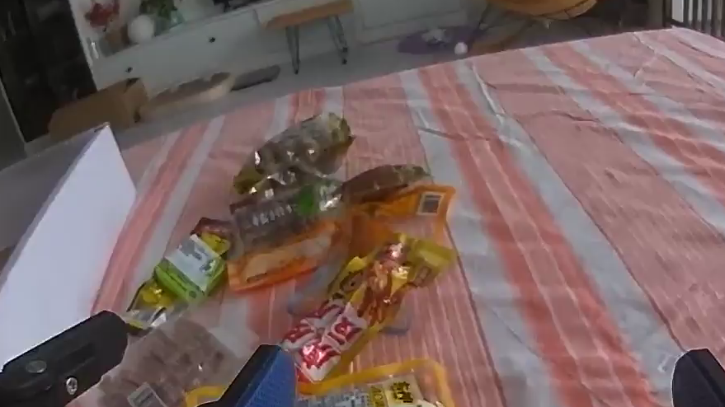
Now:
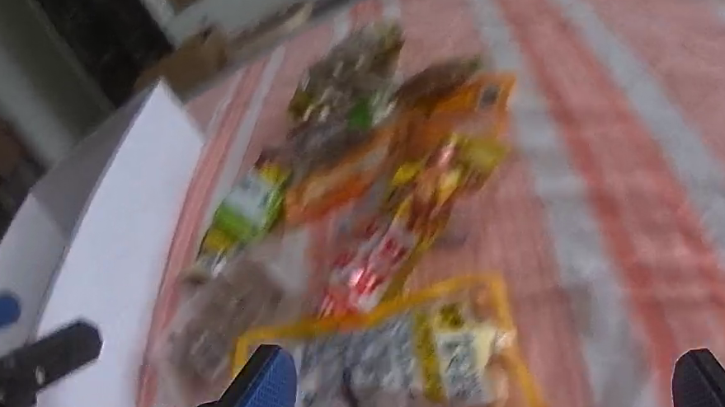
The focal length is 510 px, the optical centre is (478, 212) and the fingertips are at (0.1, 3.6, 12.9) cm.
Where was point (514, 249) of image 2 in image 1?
[455, 341]
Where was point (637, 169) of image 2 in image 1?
[563, 282]
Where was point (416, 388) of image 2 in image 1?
out of view
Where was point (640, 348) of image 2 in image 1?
out of view
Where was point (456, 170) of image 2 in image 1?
[406, 266]
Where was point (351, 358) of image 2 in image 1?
out of view
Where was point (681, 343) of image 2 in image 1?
out of view
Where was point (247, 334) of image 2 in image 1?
[192, 390]
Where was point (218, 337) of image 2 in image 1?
[159, 389]
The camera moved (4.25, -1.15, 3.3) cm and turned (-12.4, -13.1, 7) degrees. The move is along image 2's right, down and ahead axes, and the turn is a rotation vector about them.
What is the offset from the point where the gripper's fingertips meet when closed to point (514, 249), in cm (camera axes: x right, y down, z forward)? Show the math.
Same point in image 1: (455, 341)
Lens distortion: small
With the camera's turn undone = (455, 341) rotated by (12.4, 13.1, -7) degrees = (581, 224)
Shift in x = 581 − 514 = 67 px
Pixels from centre = 581 − 478 = 103 px
Depth = (focal length × move right − pixels from centre × move ahead) / shift = (510 × 4.25 − 103 × 3.3) / 67 = (2167.5 − 339.9) / 67 = 1827.6 / 67 = 27.3 cm
Right of the camera = (x − centre x) × depth / focal length = (514 − 478) × 27.3 / 510 = 1.9 cm
Down from the camera = (y − centre y) × depth / focal length = (249 − 212) × 27.3 / 510 = 2.0 cm
Offset = (right, down, depth) − fingertips = (1.9, 2.0, 27.3) − (0.1, 3.6, 12.9) = (1.8, -1.6, 14.4) cm
Between the fingers? no
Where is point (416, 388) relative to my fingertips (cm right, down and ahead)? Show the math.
Same point in image 1: out of view, so can't triangulate
Depth ≈ 21.2 cm
Right of the camera ≈ -2.7 cm
Down from the camera ≈ 7.7 cm
Offset = (right, down, depth) − fingertips = (-2.7, 7.7, 21.2) − (0.1, 3.6, 12.9) = (-2.8, 4.1, 8.3) cm
Between the fingers? no
